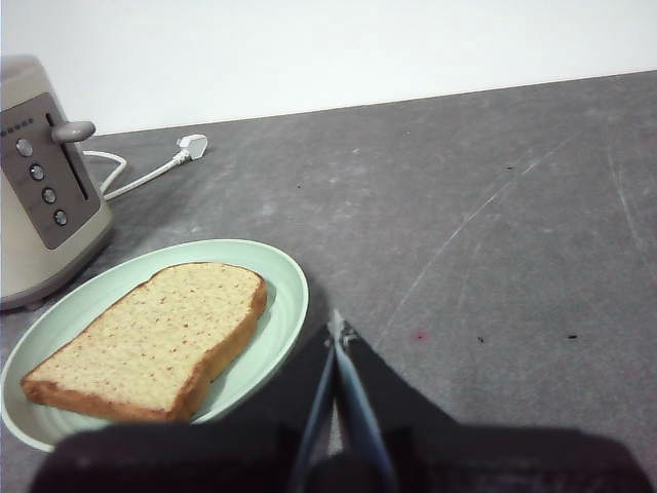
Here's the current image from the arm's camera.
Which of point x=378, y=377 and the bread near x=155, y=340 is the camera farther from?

bread near x=155, y=340

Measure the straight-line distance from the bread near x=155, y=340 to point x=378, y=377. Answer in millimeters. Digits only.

241

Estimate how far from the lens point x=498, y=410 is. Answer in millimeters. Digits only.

245

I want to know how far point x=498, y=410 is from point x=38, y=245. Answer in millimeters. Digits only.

361

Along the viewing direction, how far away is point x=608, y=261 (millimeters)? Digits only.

331

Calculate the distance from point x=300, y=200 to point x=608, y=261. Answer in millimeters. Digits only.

290

